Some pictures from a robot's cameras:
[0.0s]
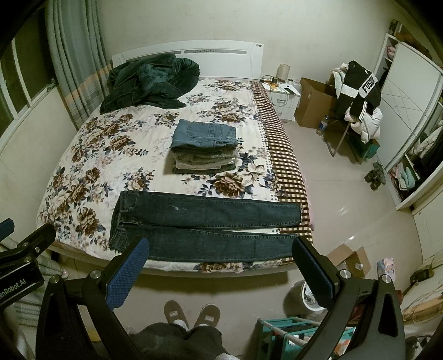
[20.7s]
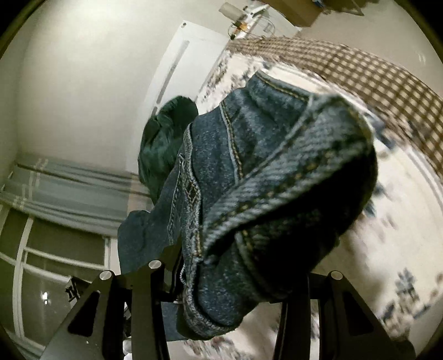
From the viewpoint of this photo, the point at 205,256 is 7 cm away.
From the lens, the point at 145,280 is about 6 cm away.
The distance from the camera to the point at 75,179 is 150 cm.
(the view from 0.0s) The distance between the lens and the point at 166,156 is 86 cm.
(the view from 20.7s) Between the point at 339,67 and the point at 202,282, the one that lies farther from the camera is the point at 339,67.
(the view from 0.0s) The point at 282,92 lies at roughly 151 cm from the camera.
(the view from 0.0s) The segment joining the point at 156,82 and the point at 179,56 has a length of 63 cm.
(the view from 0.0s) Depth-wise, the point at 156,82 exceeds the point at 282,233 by 39 cm.
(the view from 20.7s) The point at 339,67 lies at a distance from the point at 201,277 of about 33 cm.
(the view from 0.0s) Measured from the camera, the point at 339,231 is 116 cm away.
